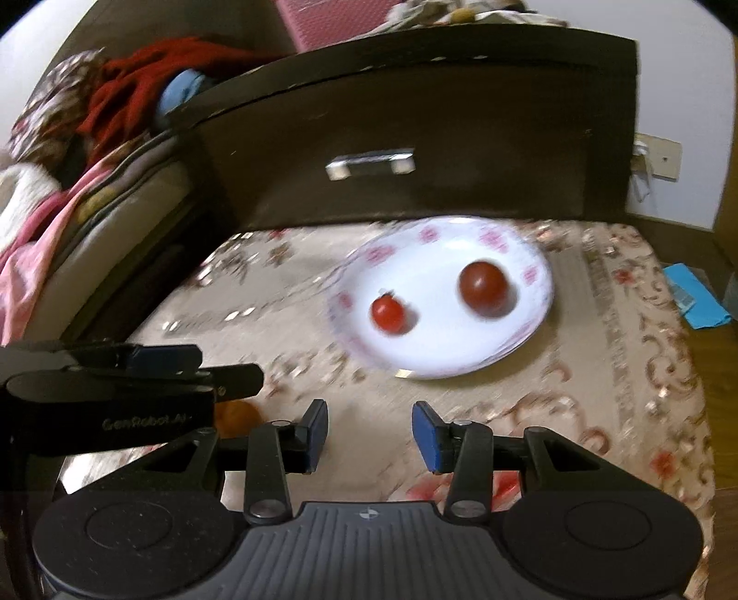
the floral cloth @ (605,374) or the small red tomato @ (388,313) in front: the floral cloth
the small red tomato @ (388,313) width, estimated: 26 millimeters
